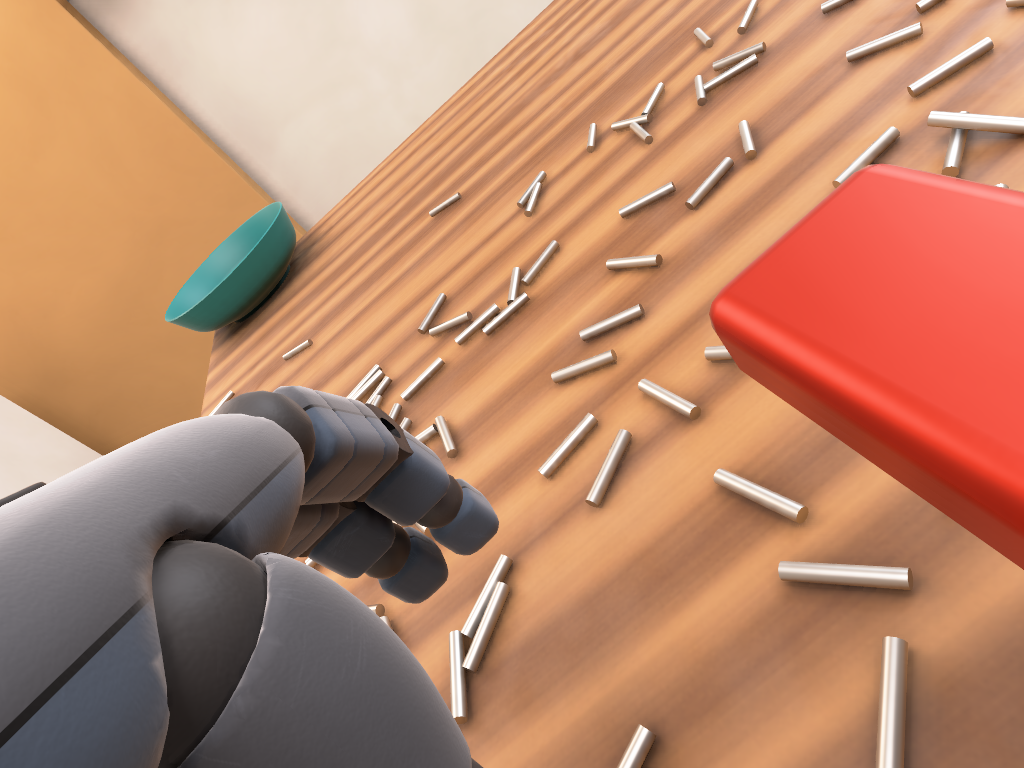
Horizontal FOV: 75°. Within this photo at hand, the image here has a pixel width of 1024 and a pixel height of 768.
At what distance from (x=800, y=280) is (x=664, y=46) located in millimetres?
530

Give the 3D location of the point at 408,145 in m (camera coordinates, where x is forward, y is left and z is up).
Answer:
(0.866, 0.135, 0.310)

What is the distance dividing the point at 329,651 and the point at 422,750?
0.016 m

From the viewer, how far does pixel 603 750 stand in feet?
0.684

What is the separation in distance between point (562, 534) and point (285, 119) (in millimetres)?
1831

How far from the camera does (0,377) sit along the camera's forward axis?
69.54 inches

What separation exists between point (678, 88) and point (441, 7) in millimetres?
1585

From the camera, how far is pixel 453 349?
1.432ft

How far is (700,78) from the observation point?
452 mm

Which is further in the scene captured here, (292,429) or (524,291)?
(524,291)

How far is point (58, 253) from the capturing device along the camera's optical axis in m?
1.681

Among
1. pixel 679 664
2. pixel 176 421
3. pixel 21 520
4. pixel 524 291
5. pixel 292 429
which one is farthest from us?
pixel 176 421

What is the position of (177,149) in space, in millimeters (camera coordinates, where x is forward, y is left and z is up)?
(1662, 835, 585)

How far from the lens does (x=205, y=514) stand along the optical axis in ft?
0.247

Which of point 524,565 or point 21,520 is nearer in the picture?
point 21,520

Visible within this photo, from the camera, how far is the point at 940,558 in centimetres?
18.4

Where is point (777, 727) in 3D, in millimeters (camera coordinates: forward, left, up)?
(183, -73, -94)

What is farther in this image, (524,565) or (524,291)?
(524,291)

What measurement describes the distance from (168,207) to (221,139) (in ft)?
0.774

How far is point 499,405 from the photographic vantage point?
0.363 meters

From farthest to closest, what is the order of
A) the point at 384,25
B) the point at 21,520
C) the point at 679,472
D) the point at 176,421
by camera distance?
the point at 176,421 → the point at 384,25 → the point at 679,472 → the point at 21,520

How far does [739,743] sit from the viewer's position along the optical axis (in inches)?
7.33

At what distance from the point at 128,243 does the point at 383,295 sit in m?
1.470
